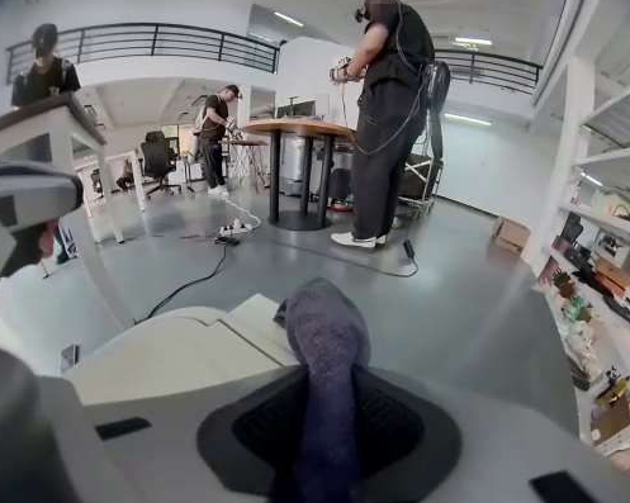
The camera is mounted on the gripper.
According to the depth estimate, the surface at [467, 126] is 3.51 m from the camera.
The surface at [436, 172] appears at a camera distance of 2.26 m.
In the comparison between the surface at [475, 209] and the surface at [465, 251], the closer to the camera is the surface at [465, 251].
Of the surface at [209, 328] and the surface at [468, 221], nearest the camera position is the surface at [209, 328].
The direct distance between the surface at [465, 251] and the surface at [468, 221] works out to 1.80 m.
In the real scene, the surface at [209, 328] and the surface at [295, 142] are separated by 2.63 m, point to point.
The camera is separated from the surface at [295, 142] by 2.32 m.
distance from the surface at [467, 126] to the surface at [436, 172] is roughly 3.20 m
